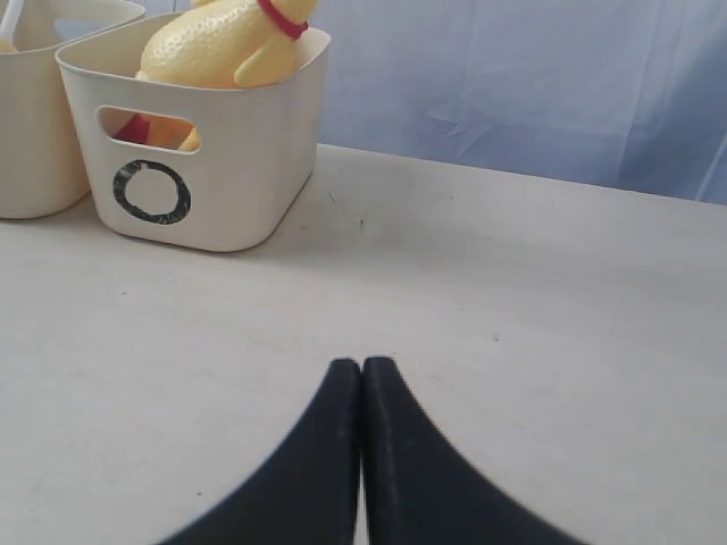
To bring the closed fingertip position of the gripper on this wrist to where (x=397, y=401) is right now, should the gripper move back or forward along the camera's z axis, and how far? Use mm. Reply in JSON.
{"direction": "back", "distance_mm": 25}

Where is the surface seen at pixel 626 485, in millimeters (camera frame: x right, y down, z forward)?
(147, 132, 315)

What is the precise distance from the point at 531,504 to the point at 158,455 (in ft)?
0.658

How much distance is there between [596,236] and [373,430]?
1.706ft

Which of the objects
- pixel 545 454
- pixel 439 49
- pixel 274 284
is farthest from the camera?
pixel 439 49

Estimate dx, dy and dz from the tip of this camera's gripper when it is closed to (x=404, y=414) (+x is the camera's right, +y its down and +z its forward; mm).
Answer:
(8, -5, -30)

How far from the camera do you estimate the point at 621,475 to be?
0.320 metres

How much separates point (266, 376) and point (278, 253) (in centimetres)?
14.4

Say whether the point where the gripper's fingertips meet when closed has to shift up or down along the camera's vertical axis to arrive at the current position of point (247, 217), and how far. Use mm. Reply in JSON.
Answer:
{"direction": "up", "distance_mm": 58}

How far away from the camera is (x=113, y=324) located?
387 millimetres

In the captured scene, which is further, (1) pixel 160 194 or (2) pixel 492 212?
(2) pixel 492 212

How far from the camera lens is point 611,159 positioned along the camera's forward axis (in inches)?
31.05

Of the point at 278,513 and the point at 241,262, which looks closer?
the point at 278,513

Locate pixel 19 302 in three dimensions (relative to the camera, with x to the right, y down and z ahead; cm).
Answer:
(-23.9, 3.8, 39.6)

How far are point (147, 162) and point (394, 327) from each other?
22.5cm

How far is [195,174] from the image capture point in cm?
42.5

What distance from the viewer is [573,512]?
29.8cm

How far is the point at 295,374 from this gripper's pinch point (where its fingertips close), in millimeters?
251

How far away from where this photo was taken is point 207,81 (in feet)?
1.278

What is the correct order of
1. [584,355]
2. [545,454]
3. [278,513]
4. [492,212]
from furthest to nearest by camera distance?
1. [492,212]
2. [584,355]
3. [545,454]
4. [278,513]

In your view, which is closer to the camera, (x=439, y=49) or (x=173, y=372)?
(x=173, y=372)

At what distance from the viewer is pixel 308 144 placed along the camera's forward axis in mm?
558

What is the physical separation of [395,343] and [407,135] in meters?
0.492

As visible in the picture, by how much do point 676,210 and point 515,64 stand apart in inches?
10.91

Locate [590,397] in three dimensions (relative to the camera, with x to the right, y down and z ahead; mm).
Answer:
(149, 97, 369)

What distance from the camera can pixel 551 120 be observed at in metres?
0.775

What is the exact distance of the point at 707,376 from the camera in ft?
1.299
